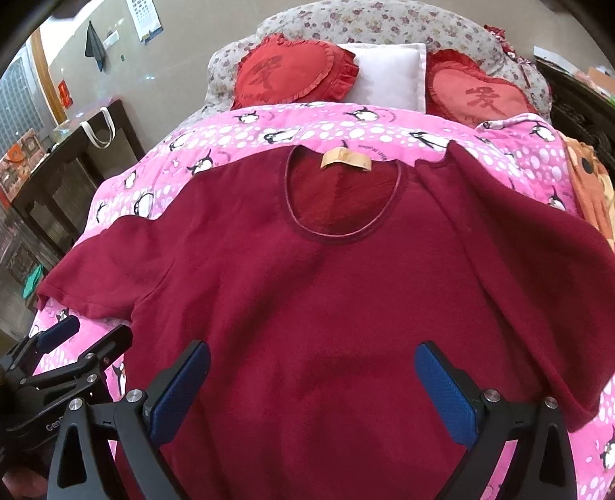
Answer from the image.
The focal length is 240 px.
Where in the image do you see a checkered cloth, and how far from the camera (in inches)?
checkered cloth not found
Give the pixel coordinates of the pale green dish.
not visible
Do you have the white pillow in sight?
yes
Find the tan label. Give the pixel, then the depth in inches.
x=345, y=160, 8.1 inches
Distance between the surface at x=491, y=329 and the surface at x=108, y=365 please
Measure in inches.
10.1 inches
